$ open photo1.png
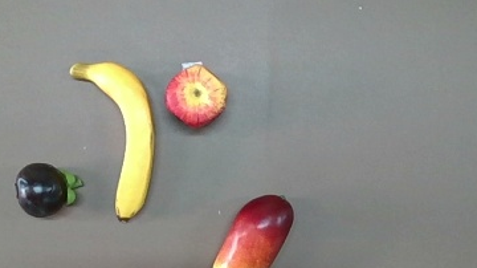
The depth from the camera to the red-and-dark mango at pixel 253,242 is 580 millimeters.
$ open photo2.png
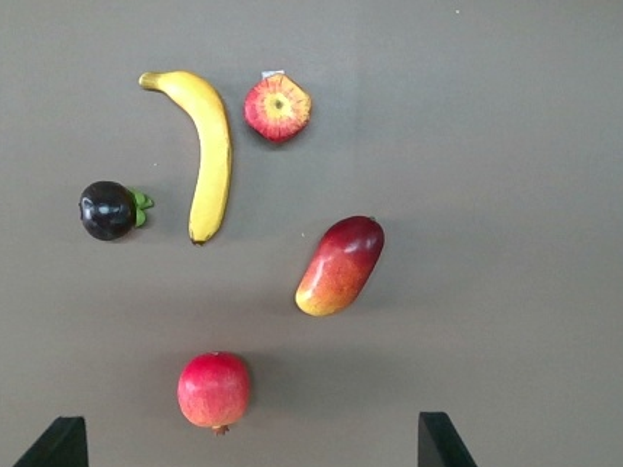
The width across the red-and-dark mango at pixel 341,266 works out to 60 millimeters.
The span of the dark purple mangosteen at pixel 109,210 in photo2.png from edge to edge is 69 millimeters.
